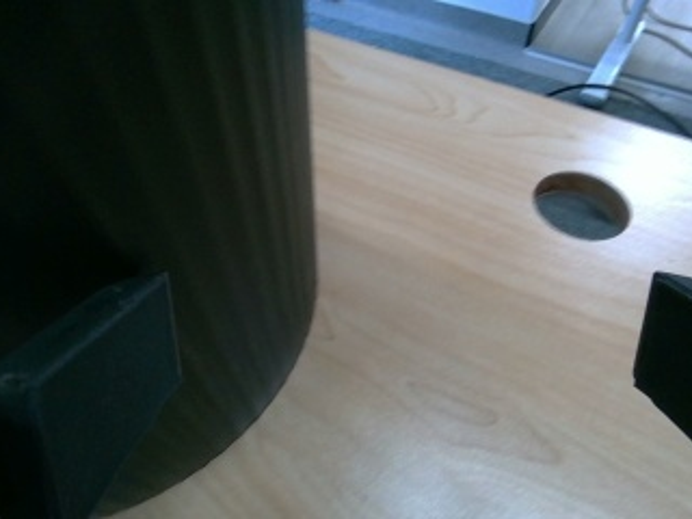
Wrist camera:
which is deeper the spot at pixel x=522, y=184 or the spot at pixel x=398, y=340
spot at pixel x=522, y=184
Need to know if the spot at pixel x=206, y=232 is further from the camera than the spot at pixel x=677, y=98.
no
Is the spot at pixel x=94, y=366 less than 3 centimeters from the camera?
no
